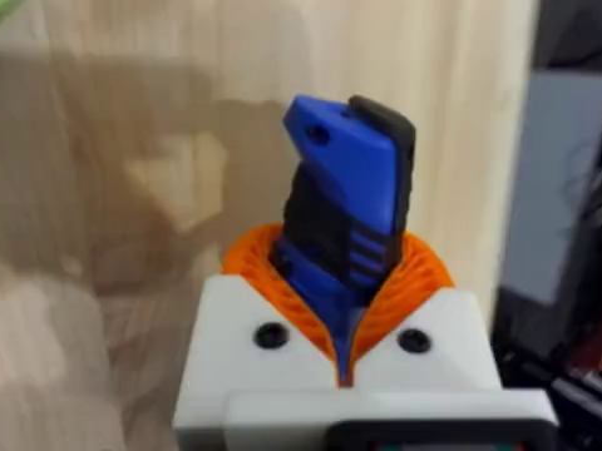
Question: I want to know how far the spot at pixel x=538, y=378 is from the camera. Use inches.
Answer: 78.7

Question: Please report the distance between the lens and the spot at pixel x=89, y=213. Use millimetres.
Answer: 188

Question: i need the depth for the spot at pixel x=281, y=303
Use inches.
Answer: 5.5

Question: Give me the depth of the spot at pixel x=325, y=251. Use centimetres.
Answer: 15.7

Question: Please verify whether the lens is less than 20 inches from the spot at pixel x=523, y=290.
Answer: no

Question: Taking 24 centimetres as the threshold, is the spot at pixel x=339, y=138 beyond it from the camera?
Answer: no

